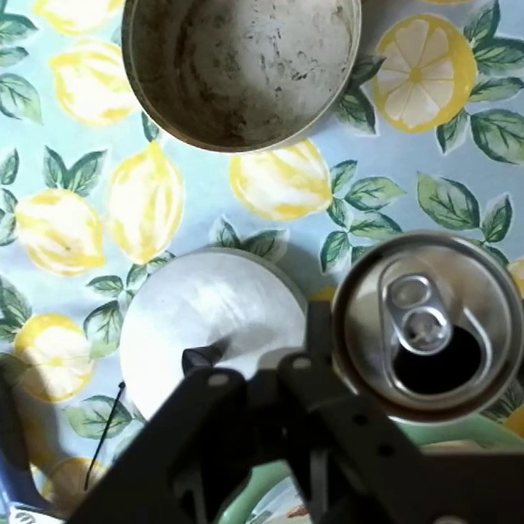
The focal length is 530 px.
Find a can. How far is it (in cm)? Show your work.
Location: (427, 308)
Opposite edges: (429, 231), (429, 423)
Size in the image = 423 − 231 = 192 px
Actual size ≈ 5.2 cm
Depth = focal length × actual size / size in the image = 530 × 5.2 / 192 = 14.4 cm
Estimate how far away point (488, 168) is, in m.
0.370
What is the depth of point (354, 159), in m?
0.387
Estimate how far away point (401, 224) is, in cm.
38.2
